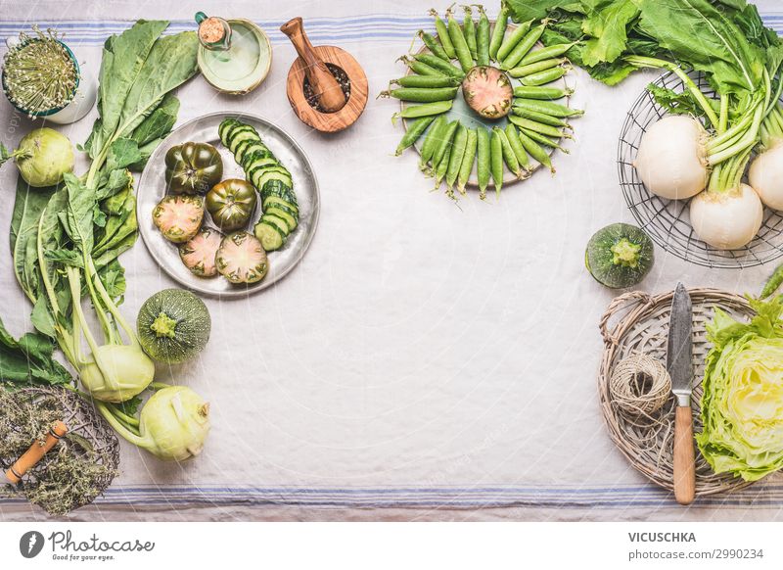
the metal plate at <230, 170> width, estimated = 0.214 m.
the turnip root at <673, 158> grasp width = 0.094 m.
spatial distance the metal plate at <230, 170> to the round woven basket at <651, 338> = 0.534 m.
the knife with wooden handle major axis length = 0.245 m.
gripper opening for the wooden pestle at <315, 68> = 0.025 m.
